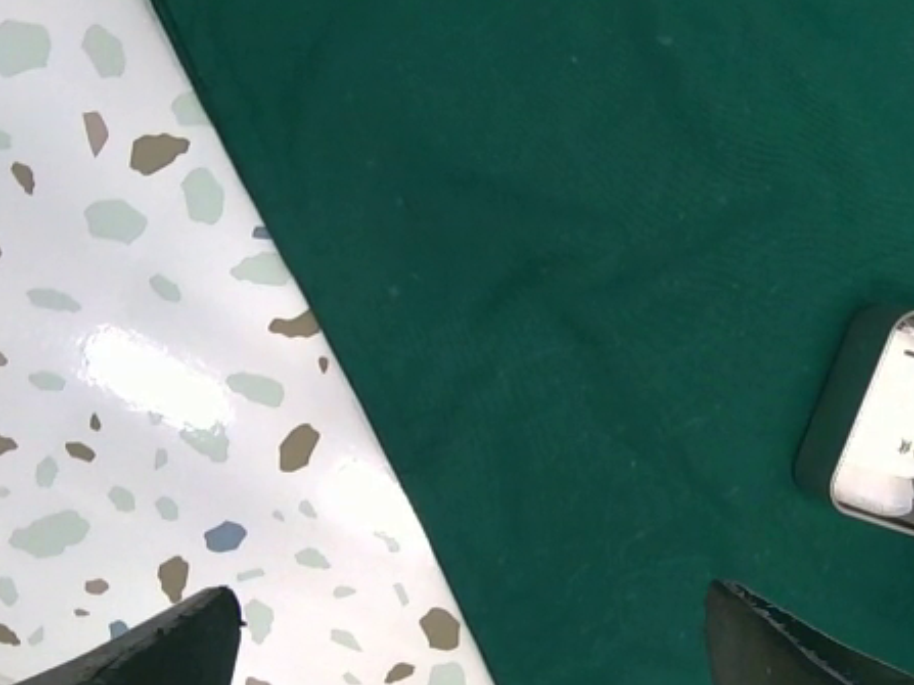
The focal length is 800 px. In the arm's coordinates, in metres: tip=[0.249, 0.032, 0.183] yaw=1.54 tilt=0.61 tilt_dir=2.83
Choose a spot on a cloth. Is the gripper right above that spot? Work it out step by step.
Cloth: pixel (587, 211)
Where the gripper would land: (406, 415)
Offset right in the picture ≈ 0.071 m
Offset up in the picture ≈ 0.077 m
Picture right, in the arm's axes = (cos(yaw), sin(yaw)) = (cos(1.54), sin(1.54)) = (0.031, 1.000)
Picture up, in the arm's axes = (-sin(yaw), cos(yaw)) = (-1.000, 0.031)
Move = offset right × picture right + offset up × picture up = 0.071 × (0.031, 1.000) + 0.077 × (-1.000, 0.031) = (-0.075, 0.073) m
New position = tip + move = (0.249, 0.032) + (-0.075, 0.073) = (0.174, 0.105) m
Length of the move = √((-0.075)² + 0.073²) = 0.105 m
Lined up (within 0.02 m)? 0.105 ≥ 0.02, so no
